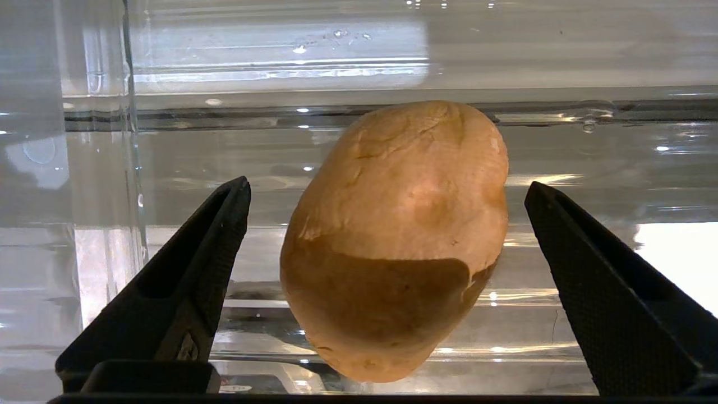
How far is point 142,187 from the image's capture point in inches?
8.11

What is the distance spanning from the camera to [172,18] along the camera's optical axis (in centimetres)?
16.3

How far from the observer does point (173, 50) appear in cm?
17.1

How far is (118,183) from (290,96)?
4.34 inches

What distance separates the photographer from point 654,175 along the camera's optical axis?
20.2 centimetres

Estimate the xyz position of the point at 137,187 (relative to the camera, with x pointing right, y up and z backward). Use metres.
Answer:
(-0.127, 0.008, -0.206)

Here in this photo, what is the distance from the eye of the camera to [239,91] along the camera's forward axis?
0.185 m

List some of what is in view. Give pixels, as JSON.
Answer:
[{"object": "potato", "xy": [395, 241]}]

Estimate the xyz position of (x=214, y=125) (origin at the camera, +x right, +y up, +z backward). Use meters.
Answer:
(-0.081, 0.042, -0.199)

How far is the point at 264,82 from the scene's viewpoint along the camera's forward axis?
0.181 m

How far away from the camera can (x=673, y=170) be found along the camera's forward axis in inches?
7.92

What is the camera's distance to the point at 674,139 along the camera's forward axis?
198mm

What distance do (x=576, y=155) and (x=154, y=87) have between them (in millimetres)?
228

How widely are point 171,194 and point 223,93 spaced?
0.222 feet

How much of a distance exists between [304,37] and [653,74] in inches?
6.79
